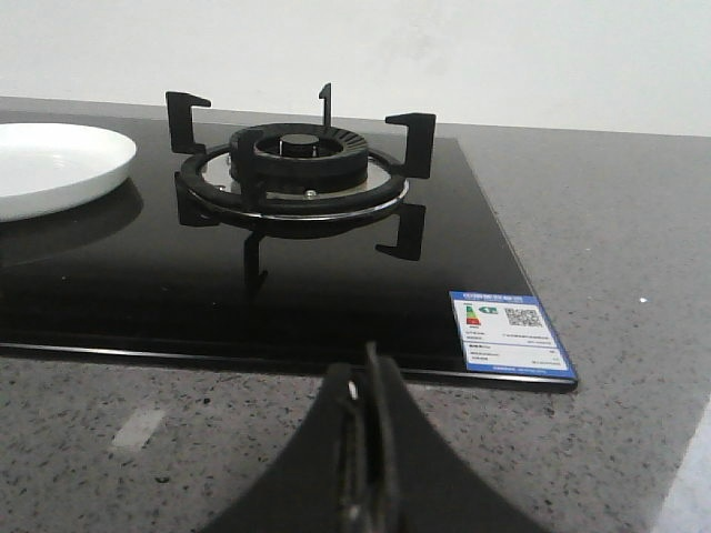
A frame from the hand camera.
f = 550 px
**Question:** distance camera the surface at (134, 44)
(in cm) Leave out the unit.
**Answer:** 66.4

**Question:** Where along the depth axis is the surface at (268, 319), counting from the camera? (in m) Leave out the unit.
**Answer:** 0.263

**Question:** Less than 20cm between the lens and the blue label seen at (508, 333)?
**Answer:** no

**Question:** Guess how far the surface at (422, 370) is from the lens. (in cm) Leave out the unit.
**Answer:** 23.5

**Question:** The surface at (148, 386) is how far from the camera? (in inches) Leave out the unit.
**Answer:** 8.8

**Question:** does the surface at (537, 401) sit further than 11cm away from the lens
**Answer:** yes

